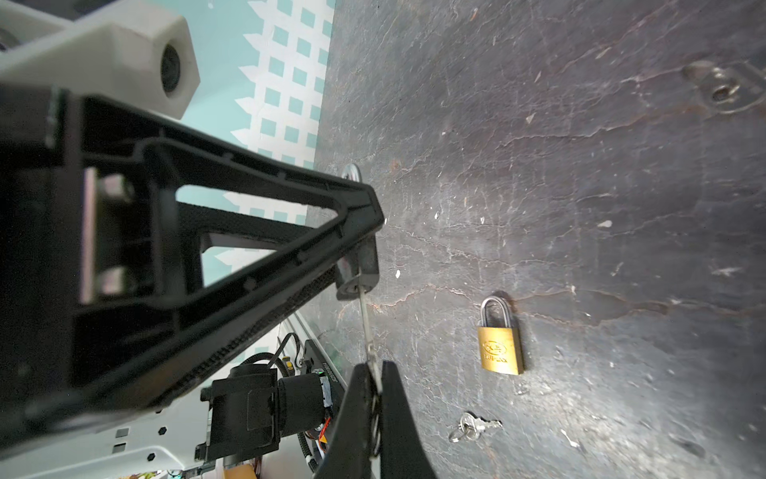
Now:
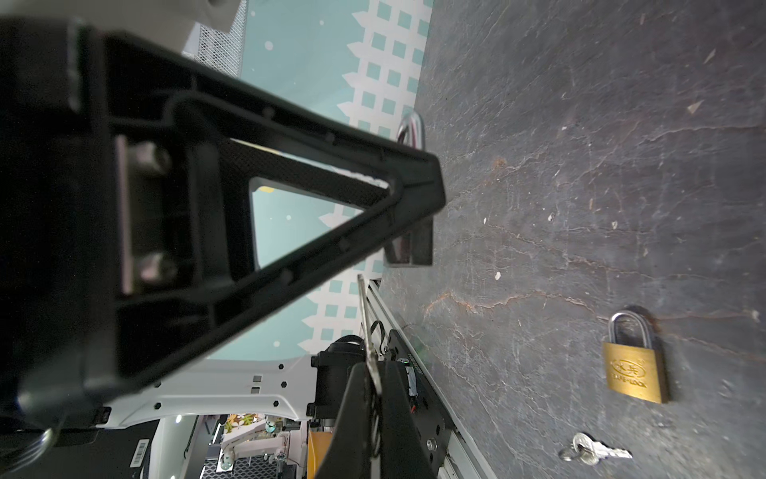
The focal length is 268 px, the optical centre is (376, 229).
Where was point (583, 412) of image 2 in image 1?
[466, 393]
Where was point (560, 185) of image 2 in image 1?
[442, 185]
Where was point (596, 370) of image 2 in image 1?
[475, 353]
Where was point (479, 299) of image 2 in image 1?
[383, 298]
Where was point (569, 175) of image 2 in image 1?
[448, 176]
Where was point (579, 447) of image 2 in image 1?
[465, 426]
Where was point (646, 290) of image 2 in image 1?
[506, 276]
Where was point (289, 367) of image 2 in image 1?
[170, 408]
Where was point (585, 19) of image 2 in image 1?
[455, 36]
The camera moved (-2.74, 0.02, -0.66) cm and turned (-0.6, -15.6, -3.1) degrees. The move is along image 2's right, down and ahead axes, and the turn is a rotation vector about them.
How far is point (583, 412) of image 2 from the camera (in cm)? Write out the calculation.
Match in image 1: (466, 393)
Lens distortion: small, but non-square pixels can throw off triangulation
Estimated depth ≈ 17.4 cm
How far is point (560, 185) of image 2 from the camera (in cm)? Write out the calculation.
Match in image 1: (442, 185)
Lens distortion: small
Corrected for the turn = (442, 185) rotated by (0.6, 15.6, 3.1) degrees = (530, 183)
Shift in x = 530 - 560 = -30 px
Pixels from centre = 530 - 376 = 154 px
Depth = (focal length · move right - pixels from centre · move ahead) / shift = (268 · (-2.74) - 154 · (-0.66)) / (-30) = (-734.32 - (-101.64)) / (-30) = -632.68 / (-30) = 21.1 cm
